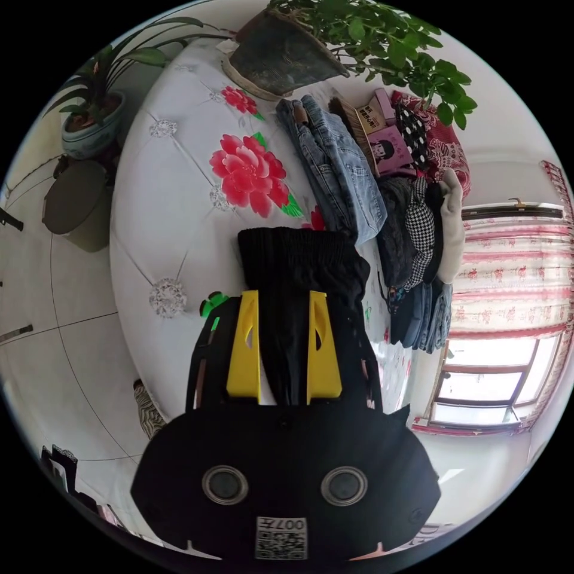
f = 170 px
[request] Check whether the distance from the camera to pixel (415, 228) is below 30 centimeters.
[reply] no
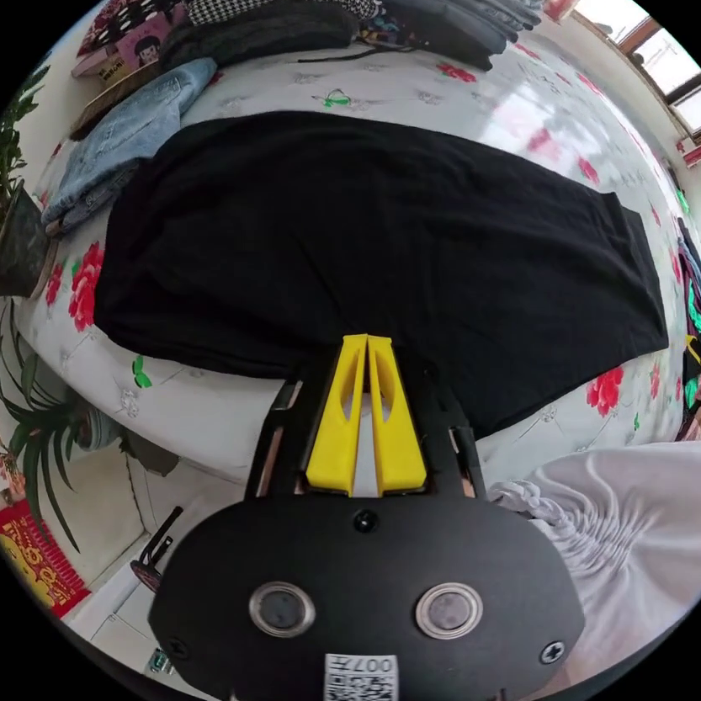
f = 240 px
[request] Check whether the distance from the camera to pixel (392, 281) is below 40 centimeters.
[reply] yes
